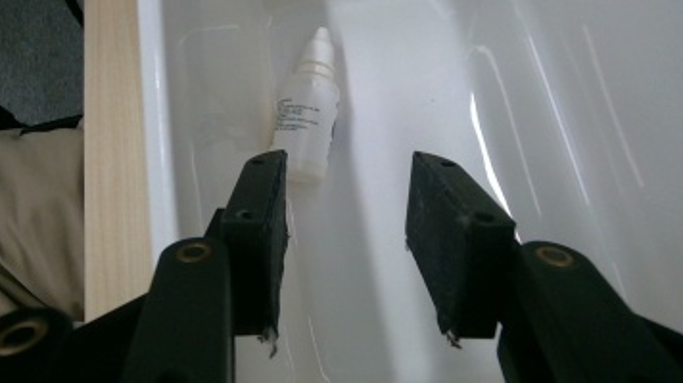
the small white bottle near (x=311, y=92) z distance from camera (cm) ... 21.1
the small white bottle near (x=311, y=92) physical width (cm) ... 3.0
